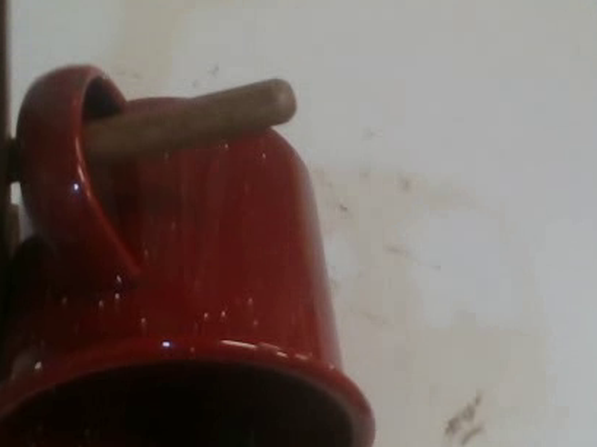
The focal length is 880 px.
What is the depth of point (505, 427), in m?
0.355
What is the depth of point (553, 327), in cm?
39.0
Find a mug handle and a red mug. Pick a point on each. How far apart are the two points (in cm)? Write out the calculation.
Mug handle: at (73, 224), depth ≈ 18.9 cm
Red mug: at (170, 317), depth ≈ 19.7 cm
Difference across the image ≈ 2.8 cm
Depth difference = 19.7 - 18.9 = 0.8 cm
Distance = sqrt(difference across the image^2 + depth difference^2) = sqrt(2.8^2 + 0.8^2) = 2.9 cm
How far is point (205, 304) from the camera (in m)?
0.202
